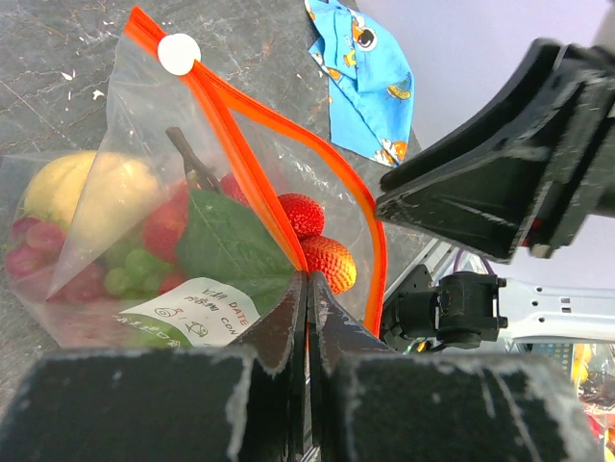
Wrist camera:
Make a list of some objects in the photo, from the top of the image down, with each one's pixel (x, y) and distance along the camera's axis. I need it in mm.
blue patterned cloth: [371, 91]; 605 mm
yellow toy fruit: [579, 373]; 726 mm

